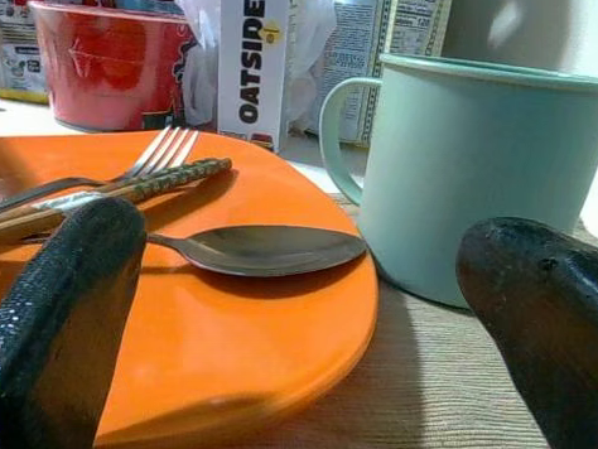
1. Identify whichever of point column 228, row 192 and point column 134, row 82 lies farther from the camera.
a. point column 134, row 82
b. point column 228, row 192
a
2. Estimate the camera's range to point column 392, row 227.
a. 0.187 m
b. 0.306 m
a
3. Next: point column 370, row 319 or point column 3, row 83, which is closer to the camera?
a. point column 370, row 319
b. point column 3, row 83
a
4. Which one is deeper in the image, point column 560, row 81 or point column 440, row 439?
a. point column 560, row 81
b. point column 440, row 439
a
